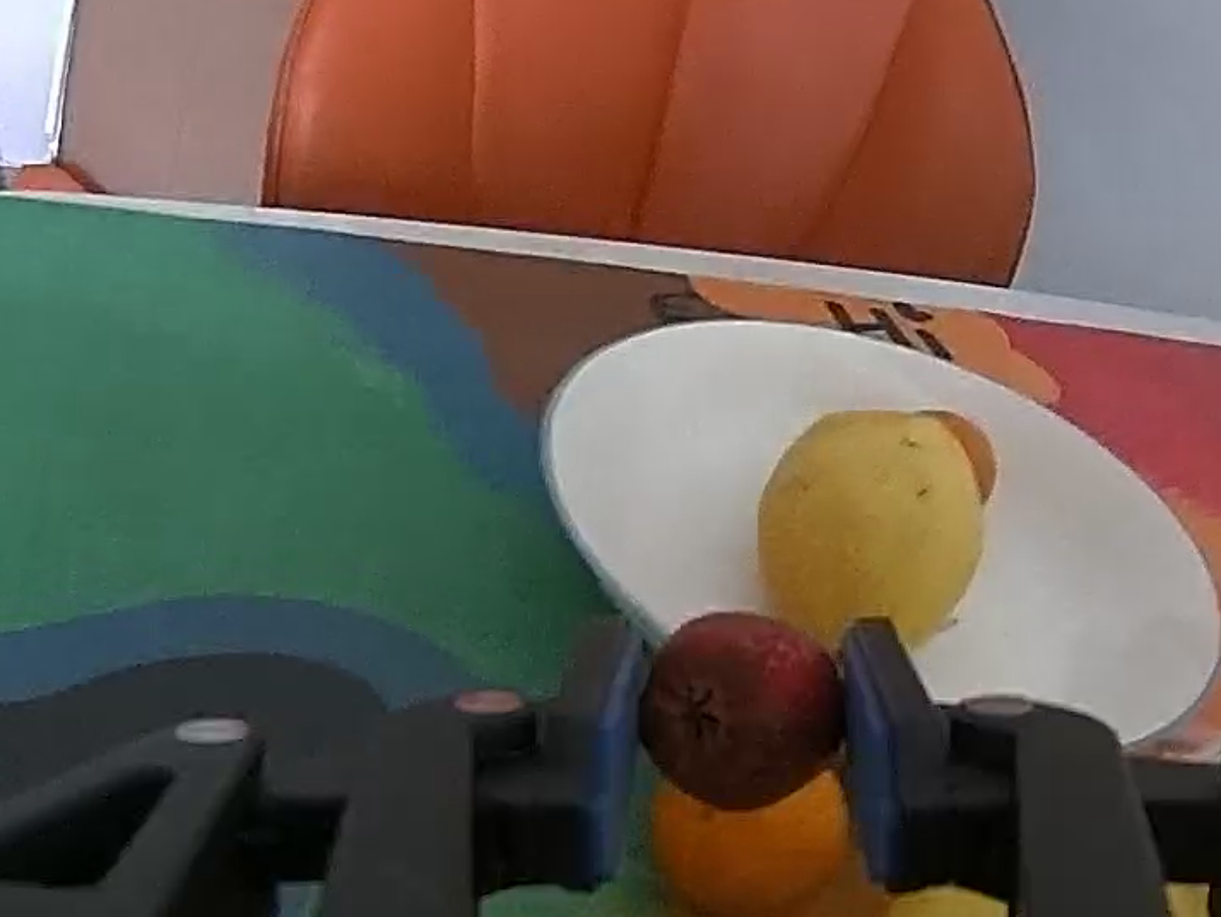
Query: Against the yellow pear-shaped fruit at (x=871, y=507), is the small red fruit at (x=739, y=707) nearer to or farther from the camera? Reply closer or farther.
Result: Closer.
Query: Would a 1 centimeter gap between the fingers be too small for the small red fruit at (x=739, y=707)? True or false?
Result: True.
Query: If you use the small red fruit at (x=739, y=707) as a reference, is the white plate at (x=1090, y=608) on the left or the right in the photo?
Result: Right.
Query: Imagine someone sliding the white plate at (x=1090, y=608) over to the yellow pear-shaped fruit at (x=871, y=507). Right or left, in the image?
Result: Left.
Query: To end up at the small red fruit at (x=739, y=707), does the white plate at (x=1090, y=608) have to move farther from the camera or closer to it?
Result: Closer.
